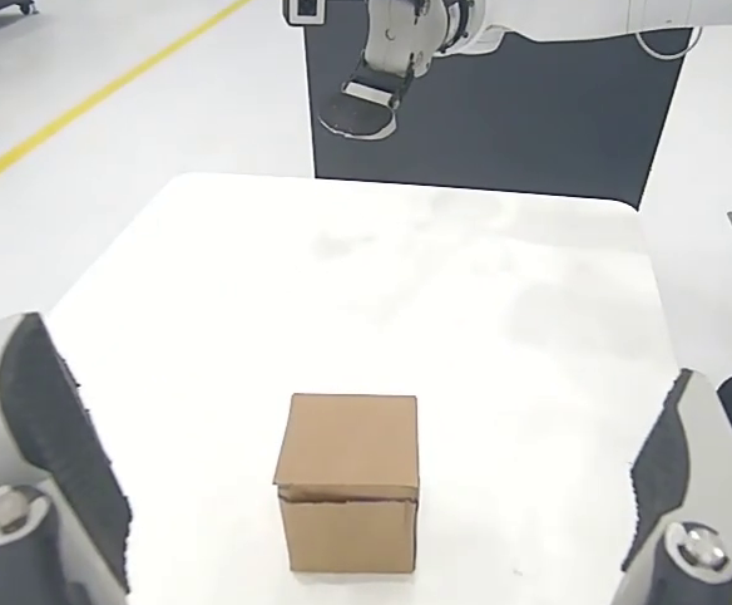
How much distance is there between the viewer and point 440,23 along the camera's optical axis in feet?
1.604

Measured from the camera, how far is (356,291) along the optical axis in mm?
610

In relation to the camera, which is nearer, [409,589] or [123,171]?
[409,589]

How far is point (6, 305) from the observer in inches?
66.07

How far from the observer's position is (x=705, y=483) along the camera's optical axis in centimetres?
9.0

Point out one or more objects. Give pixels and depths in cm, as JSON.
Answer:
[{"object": "carton", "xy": [347, 497], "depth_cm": 33.3}]

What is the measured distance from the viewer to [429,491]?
1.405ft

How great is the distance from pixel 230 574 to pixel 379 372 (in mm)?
211

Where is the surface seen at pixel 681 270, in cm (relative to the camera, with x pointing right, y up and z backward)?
(92.9, 9.4, -177.0)

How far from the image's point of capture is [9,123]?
2.687 metres

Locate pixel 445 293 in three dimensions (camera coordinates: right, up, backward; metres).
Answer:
(0.080, 0.009, -0.605)

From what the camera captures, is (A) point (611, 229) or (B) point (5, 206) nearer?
(A) point (611, 229)

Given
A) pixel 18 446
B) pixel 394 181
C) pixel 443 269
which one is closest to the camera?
pixel 18 446

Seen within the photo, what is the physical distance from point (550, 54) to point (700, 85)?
220.4 cm

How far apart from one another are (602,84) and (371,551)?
3.586 ft

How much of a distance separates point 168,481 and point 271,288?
0.238 m

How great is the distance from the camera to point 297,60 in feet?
10.693

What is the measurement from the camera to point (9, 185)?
222.8 centimetres
